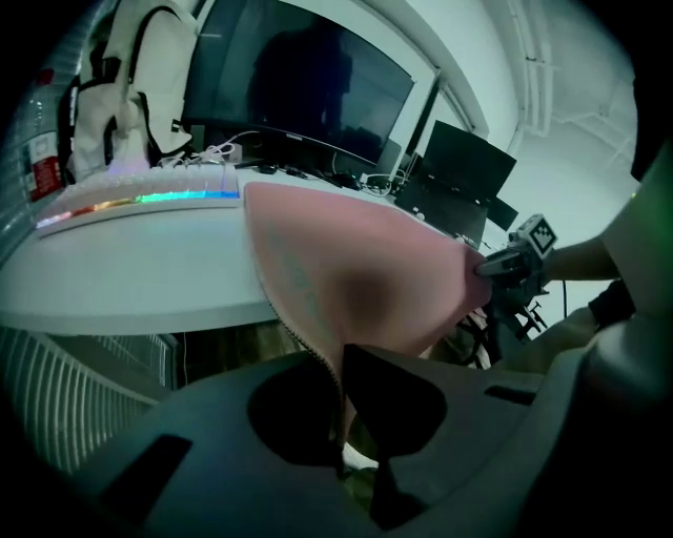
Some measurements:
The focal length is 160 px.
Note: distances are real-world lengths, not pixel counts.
The distance separating the spot at (457,192) and the spot at (364,133) is roughly 473 mm.
Between the spot at (360,152) and the spot at (419,132), the more distant from the lens is the spot at (419,132).
From the viewpoint of this photo, the spot at (196,222) is 121 mm away.
The range from the camera to the spot at (364,133) is 420 mm.
